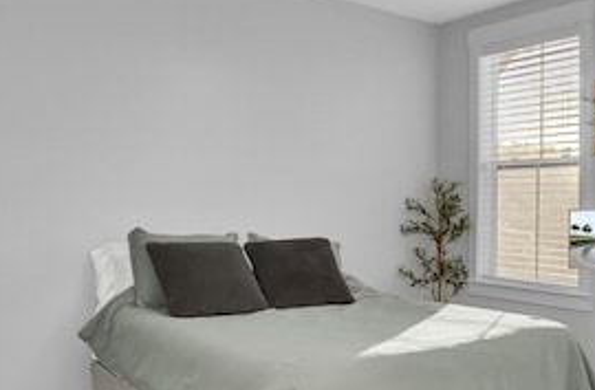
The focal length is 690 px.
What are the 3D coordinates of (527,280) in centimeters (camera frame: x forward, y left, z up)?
(454, -158, -58)

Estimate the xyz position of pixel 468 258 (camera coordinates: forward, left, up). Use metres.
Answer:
(4.95, -1.27, -0.47)

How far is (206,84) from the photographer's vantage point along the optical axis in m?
4.18

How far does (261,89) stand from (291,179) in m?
0.60

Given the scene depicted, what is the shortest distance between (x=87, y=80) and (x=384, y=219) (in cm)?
219

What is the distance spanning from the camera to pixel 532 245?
4519 mm

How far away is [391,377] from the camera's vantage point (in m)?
2.30

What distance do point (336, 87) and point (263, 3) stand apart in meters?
0.74

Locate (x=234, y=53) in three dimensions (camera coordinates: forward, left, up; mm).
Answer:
(4293, 361, 857)

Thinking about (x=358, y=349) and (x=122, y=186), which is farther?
(x=122, y=186)

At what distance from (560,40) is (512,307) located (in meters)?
1.80

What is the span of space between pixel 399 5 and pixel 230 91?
142 cm

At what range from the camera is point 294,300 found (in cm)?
357

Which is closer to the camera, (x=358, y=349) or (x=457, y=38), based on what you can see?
(x=358, y=349)

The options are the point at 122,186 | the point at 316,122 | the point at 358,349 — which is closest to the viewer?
the point at 358,349

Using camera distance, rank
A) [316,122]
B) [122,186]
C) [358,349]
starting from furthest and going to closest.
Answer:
[316,122]
[122,186]
[358,349]

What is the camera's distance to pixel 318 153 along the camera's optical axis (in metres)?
4.62

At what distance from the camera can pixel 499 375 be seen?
2.58 m

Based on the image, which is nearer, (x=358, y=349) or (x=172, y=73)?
(x=358, y=349)

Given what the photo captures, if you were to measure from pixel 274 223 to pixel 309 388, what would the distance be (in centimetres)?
229

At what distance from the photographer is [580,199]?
13.5ft

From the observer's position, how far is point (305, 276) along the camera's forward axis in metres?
3.67

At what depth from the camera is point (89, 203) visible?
12.5 feet
